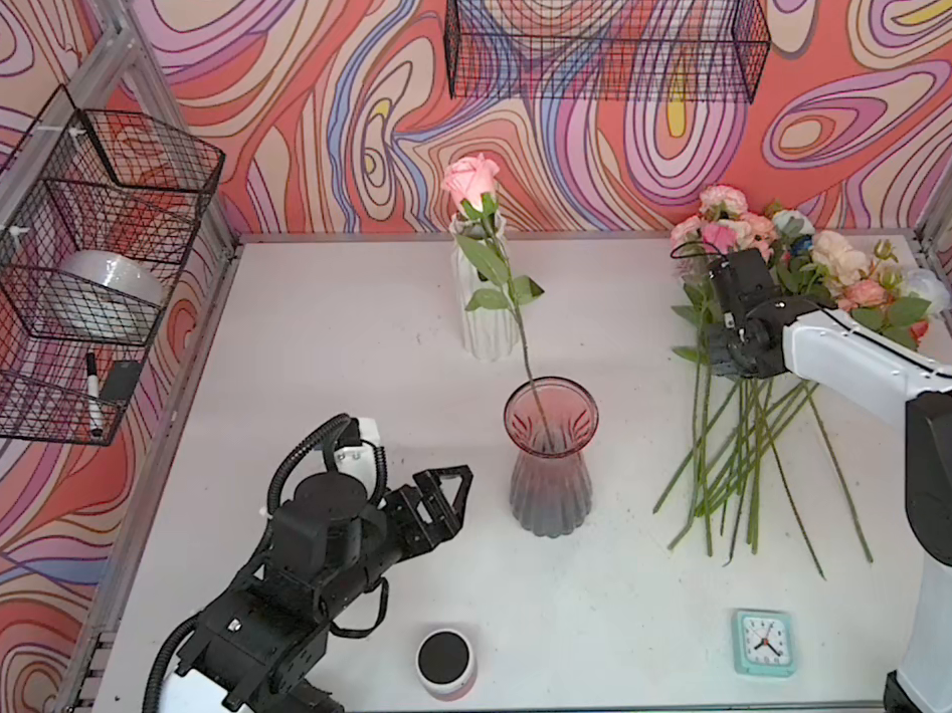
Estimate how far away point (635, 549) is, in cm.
90.1
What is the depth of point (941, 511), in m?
0.53
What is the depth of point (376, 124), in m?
1.12
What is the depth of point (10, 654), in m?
0.76
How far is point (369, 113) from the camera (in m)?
1.10
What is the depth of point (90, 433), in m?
0.70
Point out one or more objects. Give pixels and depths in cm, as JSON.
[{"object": "pink grey glass vase", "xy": [550, 422], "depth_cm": 82.0}, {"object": "mint green small clock", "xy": [764, 639], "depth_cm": 80.9}]
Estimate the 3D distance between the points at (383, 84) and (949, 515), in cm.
88.8
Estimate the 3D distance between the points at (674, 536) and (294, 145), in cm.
79.9
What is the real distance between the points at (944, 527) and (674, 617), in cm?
38.7
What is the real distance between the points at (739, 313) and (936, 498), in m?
0.31
